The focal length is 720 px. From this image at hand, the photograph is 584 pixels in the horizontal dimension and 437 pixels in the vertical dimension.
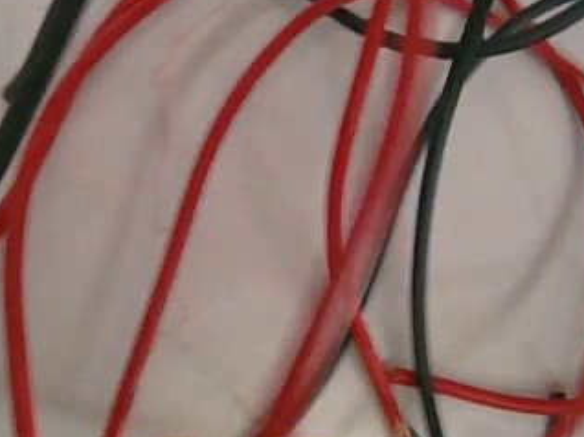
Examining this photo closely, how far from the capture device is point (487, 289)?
0.515 feet

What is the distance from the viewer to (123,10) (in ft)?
0.44

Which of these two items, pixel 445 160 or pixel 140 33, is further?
pixel 445 160

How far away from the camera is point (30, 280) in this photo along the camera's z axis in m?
0.12

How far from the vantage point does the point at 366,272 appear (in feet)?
0.48

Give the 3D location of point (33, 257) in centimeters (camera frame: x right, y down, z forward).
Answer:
(-4.4, 0.7, 12.1)

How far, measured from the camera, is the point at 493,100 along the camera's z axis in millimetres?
167

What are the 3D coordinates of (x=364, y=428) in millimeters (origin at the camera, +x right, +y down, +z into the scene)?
(14, 40, 140)

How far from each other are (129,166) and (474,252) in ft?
0.25

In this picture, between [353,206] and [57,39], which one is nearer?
[57,39]

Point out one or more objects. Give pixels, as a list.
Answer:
- red cable [342, 302]
- black cable [59, 44]

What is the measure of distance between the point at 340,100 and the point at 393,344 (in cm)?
5.1

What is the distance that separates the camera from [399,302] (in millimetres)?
148

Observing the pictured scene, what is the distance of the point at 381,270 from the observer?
0.484ft

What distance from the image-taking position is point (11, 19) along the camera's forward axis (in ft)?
0.41

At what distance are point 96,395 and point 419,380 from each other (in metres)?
0.06

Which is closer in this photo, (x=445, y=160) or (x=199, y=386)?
(x=199, y=386)

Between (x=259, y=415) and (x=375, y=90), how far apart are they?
0.07m
